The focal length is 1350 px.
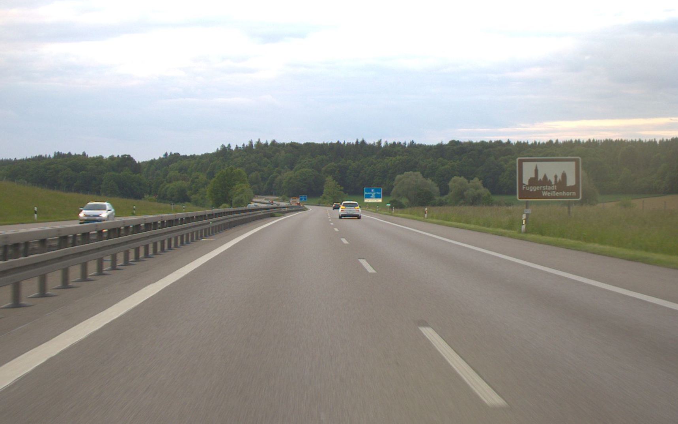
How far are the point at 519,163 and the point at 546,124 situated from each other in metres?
2.22

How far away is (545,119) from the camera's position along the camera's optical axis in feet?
210

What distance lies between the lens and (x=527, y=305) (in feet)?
63.4

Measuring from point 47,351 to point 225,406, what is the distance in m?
3.91

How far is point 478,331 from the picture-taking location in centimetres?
1563

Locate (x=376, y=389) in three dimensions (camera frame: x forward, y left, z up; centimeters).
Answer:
(1088, -30, -142)

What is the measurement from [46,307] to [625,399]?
10.5 metres

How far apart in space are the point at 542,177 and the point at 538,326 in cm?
4798

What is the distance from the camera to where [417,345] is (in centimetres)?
1415

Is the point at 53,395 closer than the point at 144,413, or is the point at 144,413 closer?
the point at 144,413

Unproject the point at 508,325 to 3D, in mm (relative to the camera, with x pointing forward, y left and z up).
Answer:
(16359, -2054, -1367)

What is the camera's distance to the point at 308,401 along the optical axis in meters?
10.2

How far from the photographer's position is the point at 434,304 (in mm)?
19522

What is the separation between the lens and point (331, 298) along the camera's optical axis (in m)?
20.6

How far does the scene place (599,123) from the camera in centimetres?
6343

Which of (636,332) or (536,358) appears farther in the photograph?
(636,332)

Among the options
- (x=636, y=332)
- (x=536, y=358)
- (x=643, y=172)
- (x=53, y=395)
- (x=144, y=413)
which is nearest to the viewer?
(x=144, y=413)

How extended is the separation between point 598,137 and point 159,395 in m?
55.1

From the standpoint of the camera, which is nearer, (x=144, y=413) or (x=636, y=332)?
(x=144, y=413)

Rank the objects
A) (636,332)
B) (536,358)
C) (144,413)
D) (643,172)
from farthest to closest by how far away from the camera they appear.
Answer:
(643,172) > (636,332) > (536,358) > (144,413)

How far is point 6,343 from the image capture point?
14214 millimetres

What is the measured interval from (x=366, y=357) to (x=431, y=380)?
5.39 ft

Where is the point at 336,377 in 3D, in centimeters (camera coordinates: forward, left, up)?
(1157, 2, -141)
